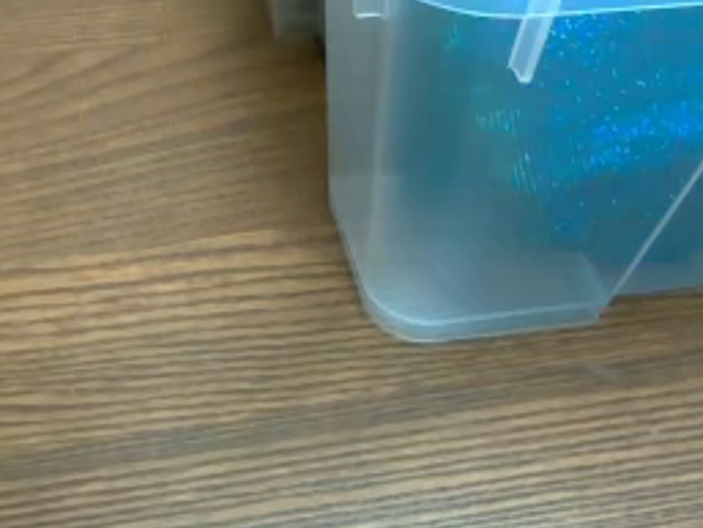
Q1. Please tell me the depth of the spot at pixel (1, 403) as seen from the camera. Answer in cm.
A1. About 24.9 cm

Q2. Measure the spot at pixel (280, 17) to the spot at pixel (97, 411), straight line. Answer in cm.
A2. About 20.2 cm

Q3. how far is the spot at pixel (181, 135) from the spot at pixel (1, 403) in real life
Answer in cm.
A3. About 13.1 cm

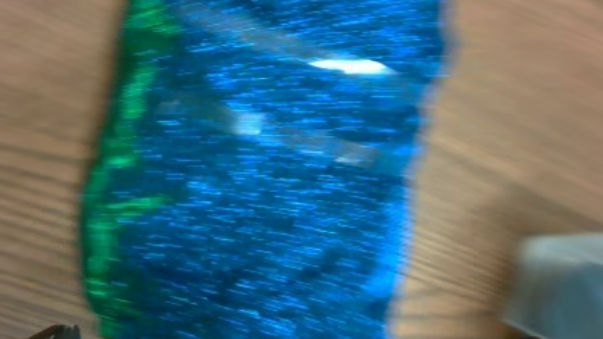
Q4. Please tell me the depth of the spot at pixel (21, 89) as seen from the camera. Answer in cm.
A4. About 23.2 cm

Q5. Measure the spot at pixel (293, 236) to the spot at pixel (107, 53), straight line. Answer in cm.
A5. About 14.4 cm

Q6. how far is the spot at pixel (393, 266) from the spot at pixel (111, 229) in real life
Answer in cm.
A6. About 16.8 cm

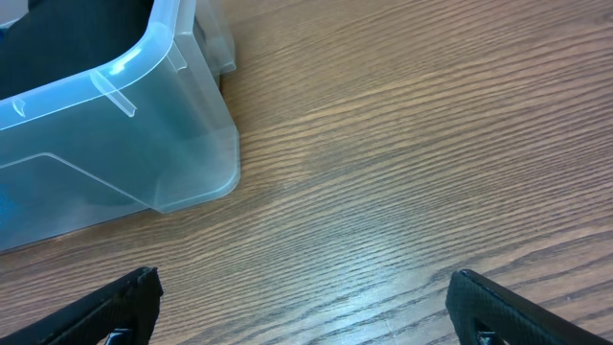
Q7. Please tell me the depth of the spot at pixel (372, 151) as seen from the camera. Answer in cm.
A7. About 24.5 cm

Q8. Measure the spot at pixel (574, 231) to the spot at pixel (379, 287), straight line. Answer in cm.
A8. About 11.6 cm

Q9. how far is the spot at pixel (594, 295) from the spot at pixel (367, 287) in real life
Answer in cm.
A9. About 11.5 cm

